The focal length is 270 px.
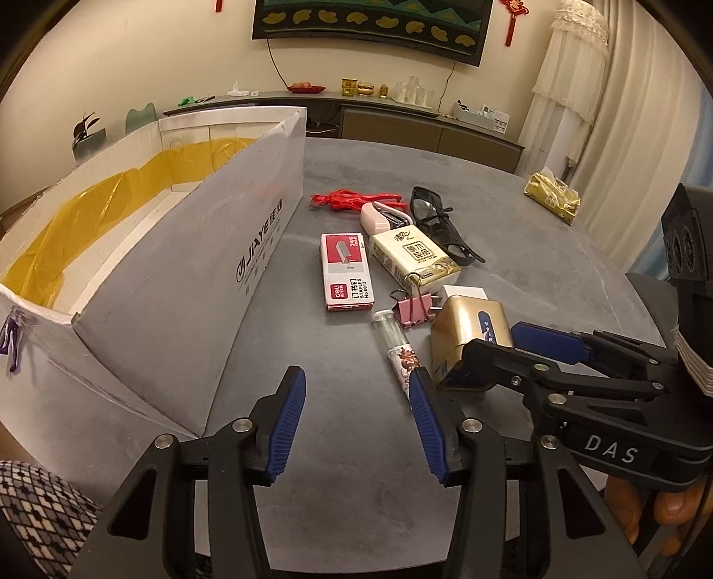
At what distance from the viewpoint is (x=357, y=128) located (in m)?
1.311

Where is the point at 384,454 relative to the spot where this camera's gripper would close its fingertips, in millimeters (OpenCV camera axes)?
(18, 60, 19)

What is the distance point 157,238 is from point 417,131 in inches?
63.53

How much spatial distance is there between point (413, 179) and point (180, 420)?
0.452 m

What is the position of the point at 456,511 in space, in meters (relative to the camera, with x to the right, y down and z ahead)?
(0.063, 0.132, 0.126)

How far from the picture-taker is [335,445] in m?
0.150

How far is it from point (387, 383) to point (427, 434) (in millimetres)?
100

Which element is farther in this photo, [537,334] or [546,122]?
[546,122]

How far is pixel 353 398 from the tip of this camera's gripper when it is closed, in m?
0.051

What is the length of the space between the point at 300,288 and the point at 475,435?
187 millimetres

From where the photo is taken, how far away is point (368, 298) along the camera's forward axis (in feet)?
0.698

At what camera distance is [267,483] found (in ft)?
0.212

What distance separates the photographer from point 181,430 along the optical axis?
0.395 ft

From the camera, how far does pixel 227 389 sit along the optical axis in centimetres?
16.2

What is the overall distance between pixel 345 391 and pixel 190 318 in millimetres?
107

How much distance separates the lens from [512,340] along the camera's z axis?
0.533 feet

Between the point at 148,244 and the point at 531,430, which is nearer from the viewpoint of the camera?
the point at 148,244

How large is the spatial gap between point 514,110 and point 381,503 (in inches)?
90.97

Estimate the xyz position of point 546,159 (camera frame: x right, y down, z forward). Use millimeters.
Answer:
(1269, -944, 1313)

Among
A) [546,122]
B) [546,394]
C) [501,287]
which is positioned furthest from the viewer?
[546,122]

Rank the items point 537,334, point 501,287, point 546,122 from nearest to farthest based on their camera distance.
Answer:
point 537,334 → point 501,287 → point 546,122

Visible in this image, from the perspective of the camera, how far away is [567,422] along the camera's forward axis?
0.078m

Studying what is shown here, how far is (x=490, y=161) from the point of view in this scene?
4.735 feet

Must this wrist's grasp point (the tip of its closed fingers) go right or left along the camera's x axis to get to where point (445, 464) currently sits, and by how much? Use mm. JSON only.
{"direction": "right", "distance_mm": 26}

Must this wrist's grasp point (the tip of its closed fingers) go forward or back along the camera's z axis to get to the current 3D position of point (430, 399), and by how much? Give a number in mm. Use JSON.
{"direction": "back", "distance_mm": 40}

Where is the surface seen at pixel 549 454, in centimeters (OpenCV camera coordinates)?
(5.8, 4.6, 5.7)

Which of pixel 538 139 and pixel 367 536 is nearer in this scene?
pixel 367 536
